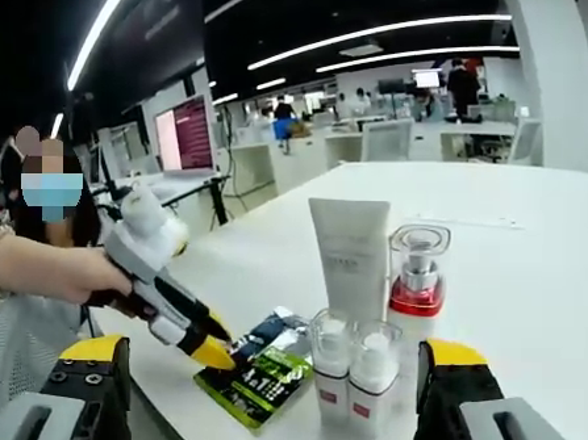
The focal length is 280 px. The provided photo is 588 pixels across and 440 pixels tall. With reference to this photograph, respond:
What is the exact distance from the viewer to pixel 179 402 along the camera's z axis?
23.5 cm

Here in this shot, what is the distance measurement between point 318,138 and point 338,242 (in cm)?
263.7

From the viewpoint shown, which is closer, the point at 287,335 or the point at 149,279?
the point at 149,279

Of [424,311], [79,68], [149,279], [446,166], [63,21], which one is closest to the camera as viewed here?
[424,311]

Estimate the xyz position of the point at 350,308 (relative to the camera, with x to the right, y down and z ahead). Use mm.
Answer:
(45, 68, 206)

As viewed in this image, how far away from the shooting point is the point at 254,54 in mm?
4485

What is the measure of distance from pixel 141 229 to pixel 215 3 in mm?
3748

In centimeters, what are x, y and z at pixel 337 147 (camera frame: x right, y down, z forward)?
(44.3, -71.8, 269.6)

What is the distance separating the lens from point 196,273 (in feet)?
1.701

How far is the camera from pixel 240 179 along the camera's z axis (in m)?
3.833

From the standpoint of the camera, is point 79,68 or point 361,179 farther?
point 79,68

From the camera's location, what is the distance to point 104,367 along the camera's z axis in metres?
0.069

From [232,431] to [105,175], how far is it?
5.067 ft

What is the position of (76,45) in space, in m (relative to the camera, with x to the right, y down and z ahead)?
(-2.590, -2.167, 2.092)

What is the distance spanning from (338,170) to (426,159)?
4.752 feet

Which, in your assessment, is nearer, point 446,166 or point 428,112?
point 446,166

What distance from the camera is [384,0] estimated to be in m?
2.930

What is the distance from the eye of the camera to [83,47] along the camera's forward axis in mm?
2060

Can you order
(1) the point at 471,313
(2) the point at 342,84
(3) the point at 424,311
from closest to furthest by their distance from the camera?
(3) the point at 424,311 → (1) the point at 471,313 → (2) the point at 342,84

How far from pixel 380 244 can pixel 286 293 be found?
264 mm

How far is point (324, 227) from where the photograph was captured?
0.201m

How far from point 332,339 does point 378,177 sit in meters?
0.867

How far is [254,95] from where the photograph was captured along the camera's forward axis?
5090 mm
